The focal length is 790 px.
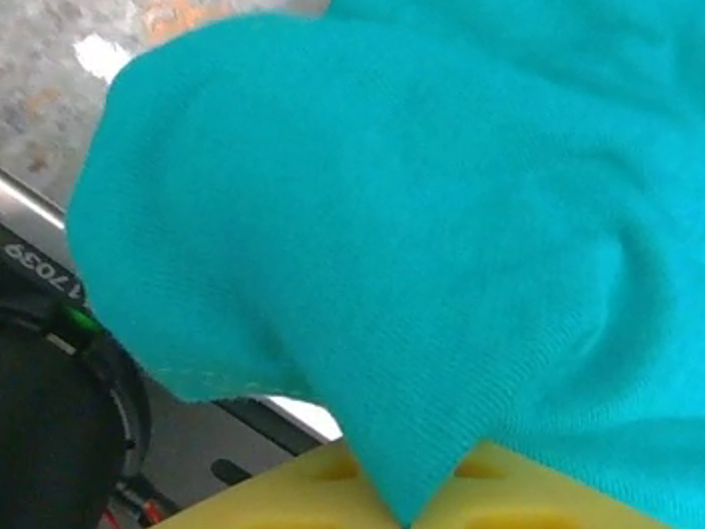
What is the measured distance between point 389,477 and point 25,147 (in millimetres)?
133

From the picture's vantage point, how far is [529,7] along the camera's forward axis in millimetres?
153

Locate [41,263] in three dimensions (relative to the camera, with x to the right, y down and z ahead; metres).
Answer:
(-0.074, -0.001, 0.190)

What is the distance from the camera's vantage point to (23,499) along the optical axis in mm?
148

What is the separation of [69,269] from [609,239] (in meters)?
0.124

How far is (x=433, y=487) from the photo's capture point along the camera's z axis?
7.5cm

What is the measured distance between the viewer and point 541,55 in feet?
0.508

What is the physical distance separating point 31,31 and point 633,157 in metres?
0.129

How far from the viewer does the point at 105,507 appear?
174mm

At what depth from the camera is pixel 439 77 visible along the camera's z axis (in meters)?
0.146

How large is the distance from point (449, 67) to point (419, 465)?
3.65 inches

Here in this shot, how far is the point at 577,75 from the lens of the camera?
0.156 meters

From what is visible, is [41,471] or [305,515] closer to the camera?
[305,515]

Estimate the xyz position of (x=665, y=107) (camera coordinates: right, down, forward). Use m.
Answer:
(0.065, -0.032, 0.158)

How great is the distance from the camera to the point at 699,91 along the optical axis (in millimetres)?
156

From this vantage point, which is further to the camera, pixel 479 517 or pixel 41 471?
pixel 41 471

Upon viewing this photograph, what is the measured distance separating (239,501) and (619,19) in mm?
123

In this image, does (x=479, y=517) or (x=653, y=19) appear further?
(x=653, y=19)

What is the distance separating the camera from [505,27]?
15.4 cm

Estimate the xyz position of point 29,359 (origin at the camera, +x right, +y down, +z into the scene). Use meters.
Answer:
(-0.069, 0.020, 0.173)

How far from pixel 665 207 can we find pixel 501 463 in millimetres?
97
